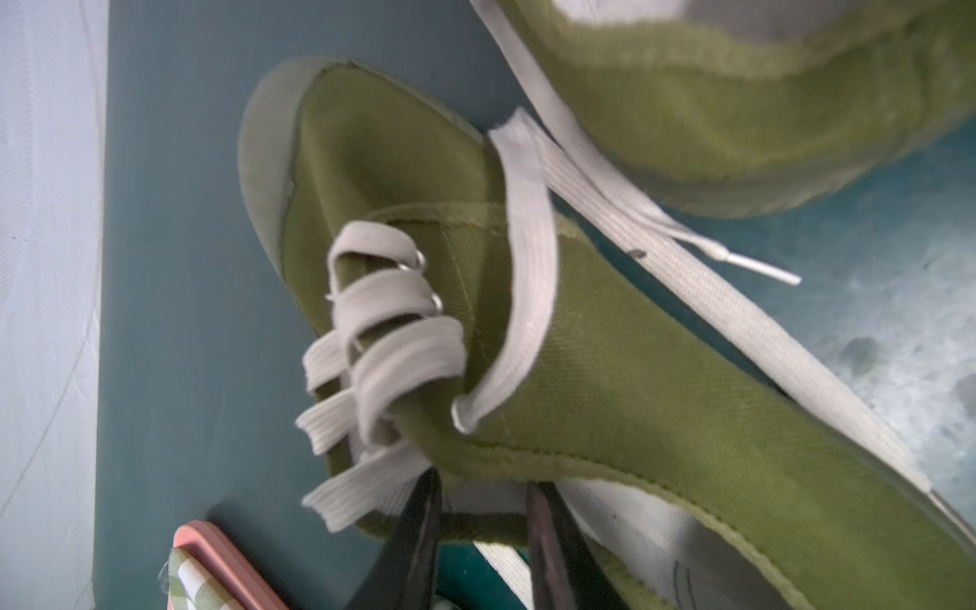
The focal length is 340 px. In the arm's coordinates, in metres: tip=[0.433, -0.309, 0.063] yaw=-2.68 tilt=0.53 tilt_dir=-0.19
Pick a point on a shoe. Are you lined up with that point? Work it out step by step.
Shoe: at (730, 494)
Where the gripper would land: (535, 407)
Error right in the image ≈ 0.060 m
Error up in the image ≈ 0.002 m
Image right, in the arm's axes = (cos(yaw), sin(yaw)) = (cos(-2.68), sin(-2.68)) = (-0.895, -0.445)
Image up, in the arm's axes = (-sin(yaw), cos(yaw)) = (0.445, -0.895)
Move = error right × image right + error up × image up = 0.060 × (-0.895, -0.445) + 0.002 × (0.445, -0.895) = (-0.053, -0.028) m
Target = tip + move = (0.433, -0.309) + (-0.053, -0.028) = (0.380, -0.337) m
Length of the move = √((-0.053)² + (-0.028)²) = 0.060 m
Lined up (within 0.02 m)? 0.060 ≥ 0.02, so no
